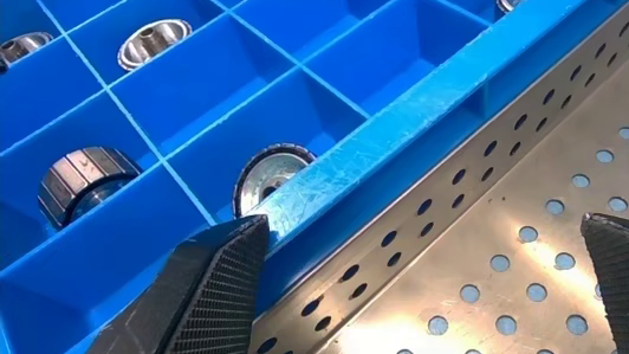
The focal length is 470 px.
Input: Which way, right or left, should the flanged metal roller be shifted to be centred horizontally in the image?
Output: right
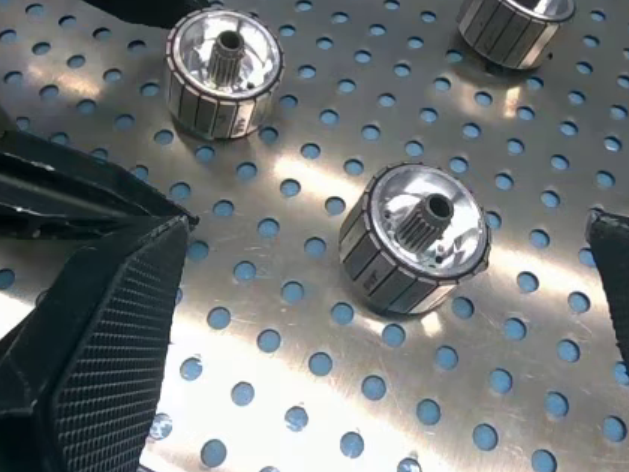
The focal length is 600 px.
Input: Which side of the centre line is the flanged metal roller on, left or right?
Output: right
